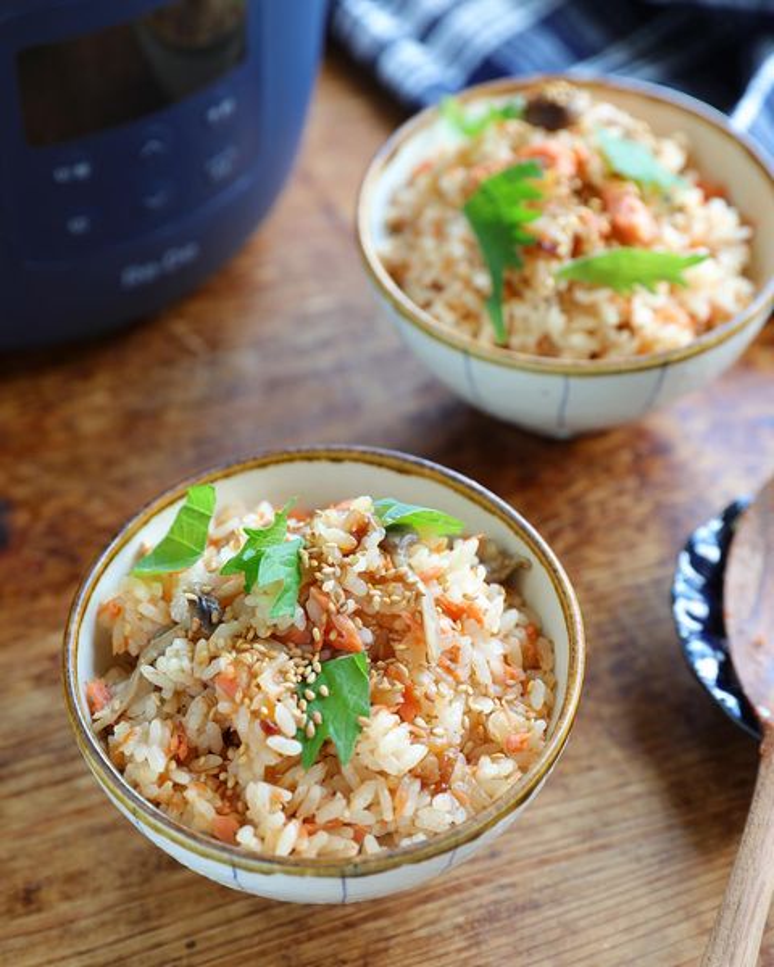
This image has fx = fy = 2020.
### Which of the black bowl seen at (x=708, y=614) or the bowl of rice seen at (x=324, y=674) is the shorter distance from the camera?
the bowl of rice

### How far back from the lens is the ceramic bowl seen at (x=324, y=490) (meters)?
0.504 meters

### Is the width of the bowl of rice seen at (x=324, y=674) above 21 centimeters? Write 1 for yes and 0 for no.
0

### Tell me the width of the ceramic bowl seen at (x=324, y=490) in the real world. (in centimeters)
11.4 centimeters

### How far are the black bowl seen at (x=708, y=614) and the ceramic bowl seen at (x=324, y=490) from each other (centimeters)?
10.3 centimeters

